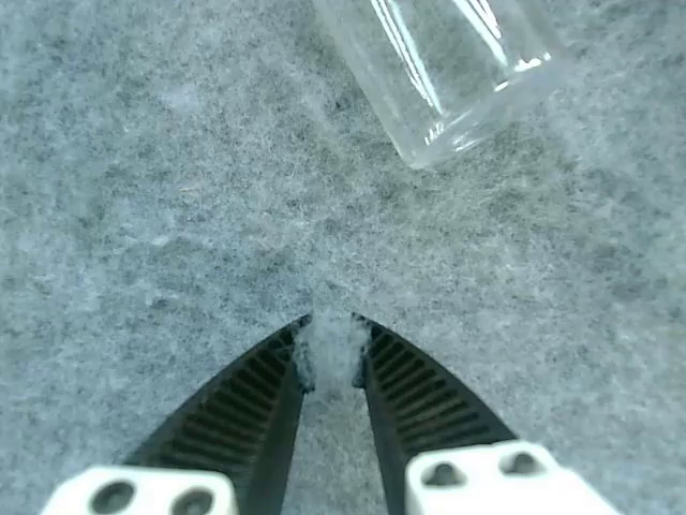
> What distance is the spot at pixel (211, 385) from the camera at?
103 mm.
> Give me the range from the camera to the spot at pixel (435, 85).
140 mm.
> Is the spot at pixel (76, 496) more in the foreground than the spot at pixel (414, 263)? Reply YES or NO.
YES.
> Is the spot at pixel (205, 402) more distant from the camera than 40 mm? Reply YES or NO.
YES.
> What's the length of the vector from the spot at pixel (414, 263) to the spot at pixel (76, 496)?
95 mm.
